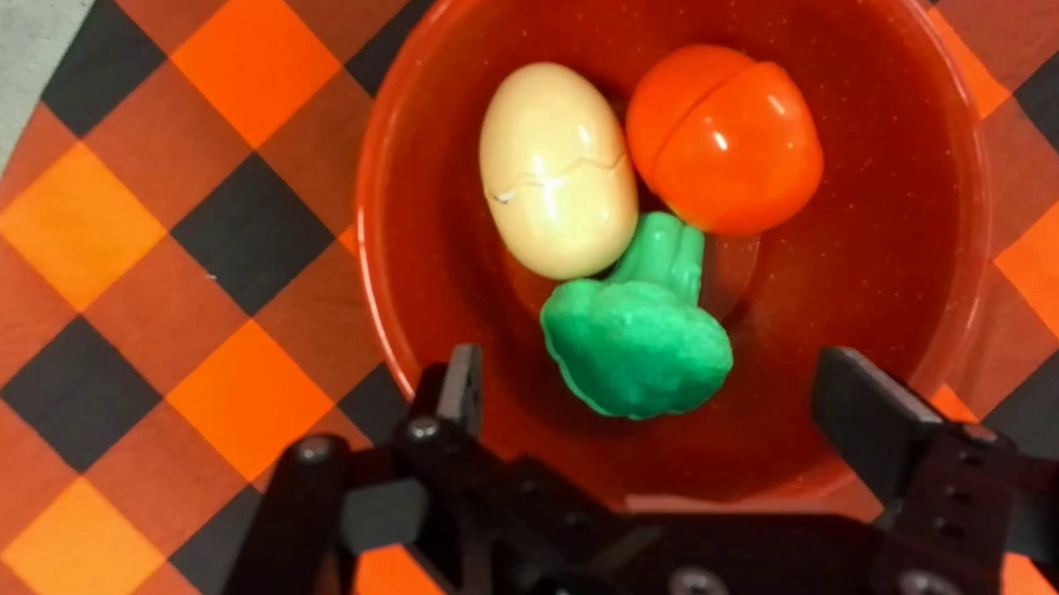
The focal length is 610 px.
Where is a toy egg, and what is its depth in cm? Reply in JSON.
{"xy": [558, 173], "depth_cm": 16.7}
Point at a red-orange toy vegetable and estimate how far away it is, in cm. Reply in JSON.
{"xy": [731, 141], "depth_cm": 15.7}
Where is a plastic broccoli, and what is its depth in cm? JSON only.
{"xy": [637, 351], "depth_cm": 16.6}
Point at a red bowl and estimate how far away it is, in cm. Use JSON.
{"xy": [884, 232], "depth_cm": 17.4}
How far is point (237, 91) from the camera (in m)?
0.210
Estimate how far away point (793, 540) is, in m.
0.091
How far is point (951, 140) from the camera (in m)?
0.153
